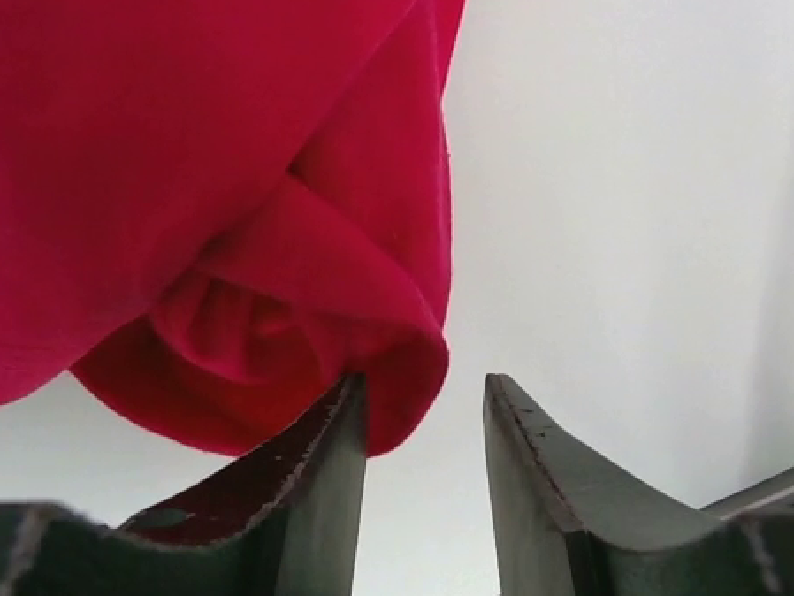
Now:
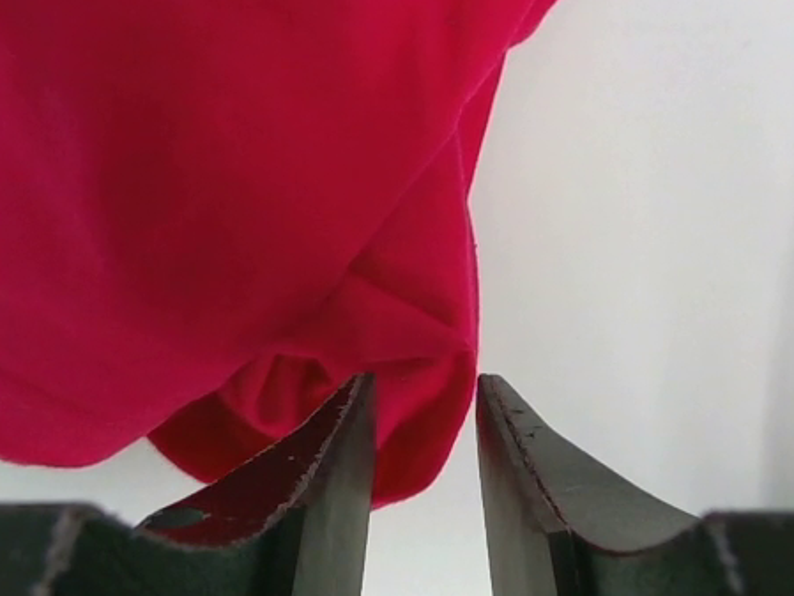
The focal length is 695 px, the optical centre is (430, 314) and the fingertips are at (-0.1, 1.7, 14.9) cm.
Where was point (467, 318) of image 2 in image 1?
[437, 240]
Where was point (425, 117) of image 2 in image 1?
out of view
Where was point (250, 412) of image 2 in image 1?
[182, 343]
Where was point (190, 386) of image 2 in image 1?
[106, 308]
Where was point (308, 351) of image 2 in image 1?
[246, 273]
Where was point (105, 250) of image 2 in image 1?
out of view
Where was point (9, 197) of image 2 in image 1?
out of view
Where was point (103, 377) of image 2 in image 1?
[0, 298]
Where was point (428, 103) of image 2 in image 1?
out of view
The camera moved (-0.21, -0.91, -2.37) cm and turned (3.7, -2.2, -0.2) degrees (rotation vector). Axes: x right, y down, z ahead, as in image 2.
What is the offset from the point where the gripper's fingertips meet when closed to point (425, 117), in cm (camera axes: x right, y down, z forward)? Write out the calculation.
Match in image 1: out of view, so can't triangulate
Depth ≈ 15.2 cm
Right of the camera = (x - centre x) · depth / focal length = (425 - 430) · 15.2 / 695 = -0.1 cm
Down from the camera = (y - centre y) · depth / focal length = (117 - 314) · 15.2 / 695 = -4.3 cm
Offset = (right, down, depth) - fingertips = (-0.1, -4.3, 15.2) - (-0.1, 1.7, 14.9) = (0.0, -6.0, 0.3) cm
Between the fingers? no
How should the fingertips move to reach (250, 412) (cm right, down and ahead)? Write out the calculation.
Match in image 1: (182, 343)
Lens distortion: small
Corrected for the turn = (182, 343) rotated by (-3.7, 2.2, 0.2) degrees = (210, 387)
Shift in x = 210 - 250 = -40 px
Pixels from centre = 210 - 430 = -220 px
Depth = (focal length · move right - pixels from centre · move ahead) / shift = (695 · (-0.21) - (-220) · (-2.37)) / (-40) = (-145.95 - 521.4) / (-40) = -667.35 / (-40) = 16.7 cm
Right of the camera = (x - centre x) · depth / focal length = (250 - 430) · 16.7 / 695 = -4.3 cm
Down from the camera = (y - centre y) · depth / focal length = (412 - 314) · 16.7 / 695 = 2.4 cm
Offset = (right, down, depth) - fingertips = (-4.3, 2.4, 16.7) - (-0.1, 1.7, 14.9) = (-4.2, 0.7, 1.8) cm
Between the fingers? maybe
